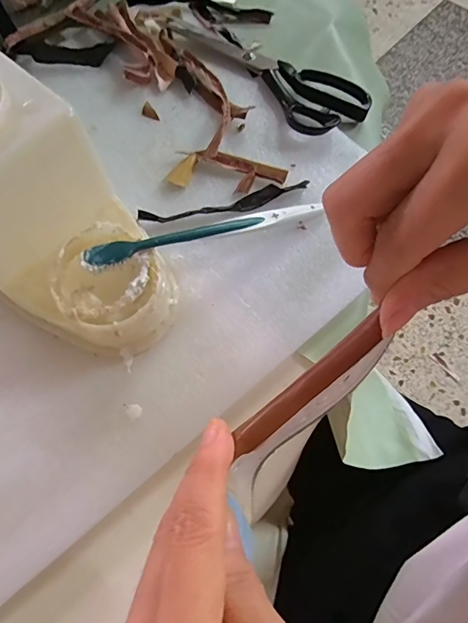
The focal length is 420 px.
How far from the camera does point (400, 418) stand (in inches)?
17.39

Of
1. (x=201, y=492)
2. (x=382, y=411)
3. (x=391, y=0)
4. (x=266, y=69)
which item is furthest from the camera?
(x=391, y=0)

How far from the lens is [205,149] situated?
1.145ft

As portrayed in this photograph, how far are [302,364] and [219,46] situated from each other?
12.42 inches

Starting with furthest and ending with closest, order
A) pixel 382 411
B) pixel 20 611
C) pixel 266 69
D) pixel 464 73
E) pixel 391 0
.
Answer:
pixel 391 0 > pixel 464 73 > pixel 382 411 > pixel 266 69 > pixel 20 611

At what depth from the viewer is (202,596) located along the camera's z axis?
120 millimetres

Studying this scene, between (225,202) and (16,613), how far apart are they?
11.67 inches

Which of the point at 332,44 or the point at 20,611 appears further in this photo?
the point at 332,44

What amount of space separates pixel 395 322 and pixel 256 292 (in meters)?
0.15

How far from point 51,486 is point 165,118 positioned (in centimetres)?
30.5

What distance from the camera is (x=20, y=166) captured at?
0.23m

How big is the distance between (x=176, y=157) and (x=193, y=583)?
0.31m

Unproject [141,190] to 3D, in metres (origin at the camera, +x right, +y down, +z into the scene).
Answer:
(-0.074, -0.098, 0.340)

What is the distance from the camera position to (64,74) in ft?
1.27

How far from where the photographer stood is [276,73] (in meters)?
0.39

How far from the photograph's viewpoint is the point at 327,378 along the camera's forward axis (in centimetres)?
16.5

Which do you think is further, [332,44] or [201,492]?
[332,44]

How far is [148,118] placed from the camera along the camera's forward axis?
371mm

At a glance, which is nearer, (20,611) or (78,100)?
(20,611)

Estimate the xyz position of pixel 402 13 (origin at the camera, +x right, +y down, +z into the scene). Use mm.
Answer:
(601, -1063, 1503)

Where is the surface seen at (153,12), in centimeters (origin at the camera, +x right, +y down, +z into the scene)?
(-8.1, -30.3, 42.6)

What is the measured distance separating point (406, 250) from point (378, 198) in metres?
0.02

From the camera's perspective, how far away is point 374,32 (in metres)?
1.48
